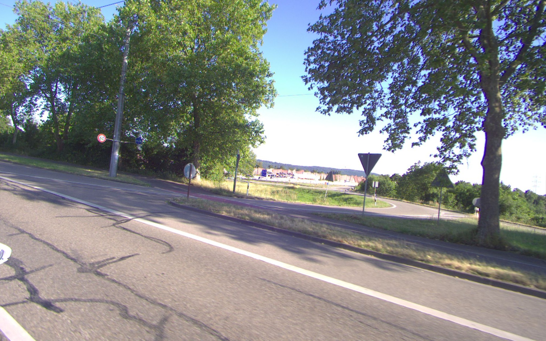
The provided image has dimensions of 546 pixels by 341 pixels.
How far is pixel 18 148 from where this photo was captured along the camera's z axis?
129 ft

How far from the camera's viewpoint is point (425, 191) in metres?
55.0

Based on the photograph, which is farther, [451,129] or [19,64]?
[19,64]

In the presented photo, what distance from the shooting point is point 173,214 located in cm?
883

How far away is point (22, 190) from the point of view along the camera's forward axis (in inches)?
387

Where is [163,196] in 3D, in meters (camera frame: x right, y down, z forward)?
(-5.42, 0.85, 13.71)

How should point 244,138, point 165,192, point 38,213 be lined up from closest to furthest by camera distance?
point 38,213, point 165,192, point 244,138

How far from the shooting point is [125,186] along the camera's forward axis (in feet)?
56.5

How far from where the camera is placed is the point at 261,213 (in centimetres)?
1054

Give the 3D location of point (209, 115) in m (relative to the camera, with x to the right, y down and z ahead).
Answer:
(-5.61, -5.19, 24.15)

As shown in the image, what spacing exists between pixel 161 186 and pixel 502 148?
20157 mm

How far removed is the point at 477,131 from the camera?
12826 mm

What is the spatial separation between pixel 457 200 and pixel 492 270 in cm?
5350

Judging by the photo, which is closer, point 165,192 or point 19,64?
point 165,192

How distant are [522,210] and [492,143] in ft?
124

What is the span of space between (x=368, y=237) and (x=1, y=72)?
39.4 m

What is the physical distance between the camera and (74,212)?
23.5 feet

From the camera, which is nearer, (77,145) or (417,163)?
(77,145)

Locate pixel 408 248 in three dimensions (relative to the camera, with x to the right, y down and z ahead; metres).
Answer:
(3.47, 1.75, 7.25)

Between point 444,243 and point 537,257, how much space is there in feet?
8.50

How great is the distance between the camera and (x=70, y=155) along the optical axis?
3403 cm

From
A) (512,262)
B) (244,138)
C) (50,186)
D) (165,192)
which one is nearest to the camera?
(512,262)

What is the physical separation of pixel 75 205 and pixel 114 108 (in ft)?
73.8
